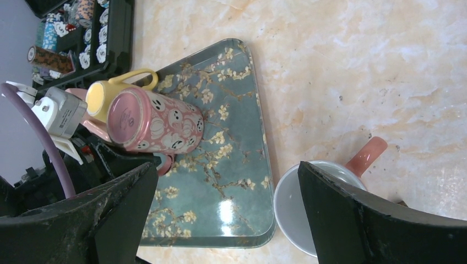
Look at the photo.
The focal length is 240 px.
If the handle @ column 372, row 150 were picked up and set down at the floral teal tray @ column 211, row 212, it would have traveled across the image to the left.
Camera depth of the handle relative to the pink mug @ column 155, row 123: closer.
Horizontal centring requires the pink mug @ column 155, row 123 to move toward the right.
